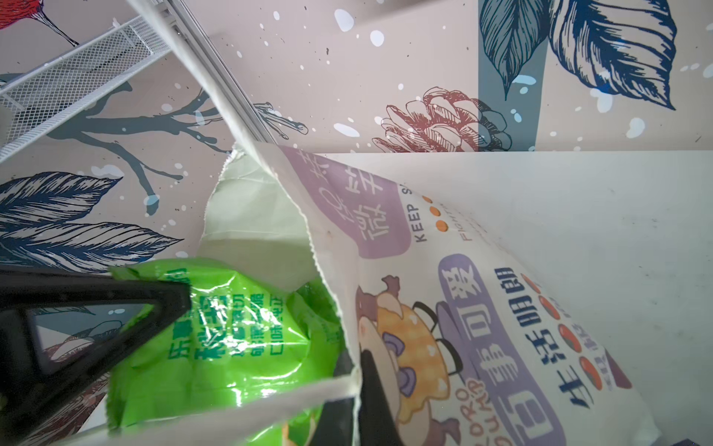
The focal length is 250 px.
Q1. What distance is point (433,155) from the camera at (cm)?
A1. 49.4cm, roughly.

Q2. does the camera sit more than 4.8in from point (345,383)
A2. no

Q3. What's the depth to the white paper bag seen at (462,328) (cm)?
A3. Estimated at 13.4cm.

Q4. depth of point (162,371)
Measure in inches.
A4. The depth is 5.0in.

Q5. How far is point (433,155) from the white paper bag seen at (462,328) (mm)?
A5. 410mm or so.

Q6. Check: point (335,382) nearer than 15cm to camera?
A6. yes

